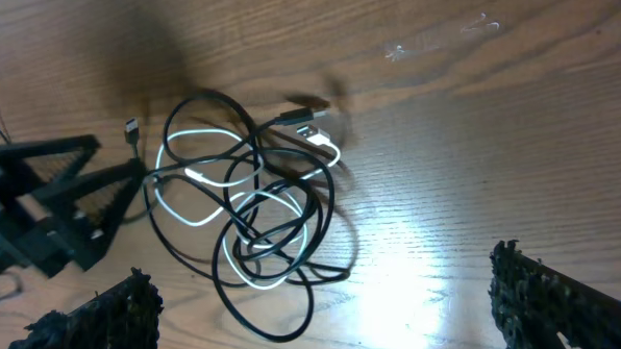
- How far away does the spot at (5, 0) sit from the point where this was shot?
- Approximately 41.4 centimeters.
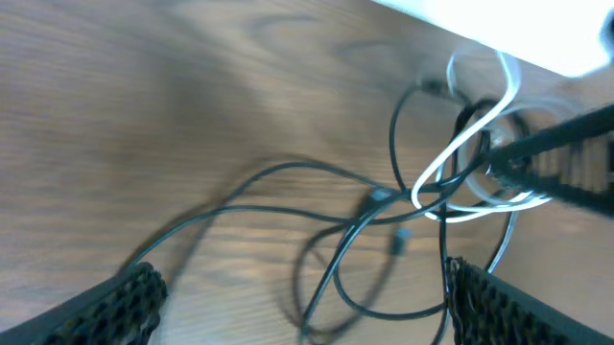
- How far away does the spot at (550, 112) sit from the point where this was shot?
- Approximately 64.0 centimeters.
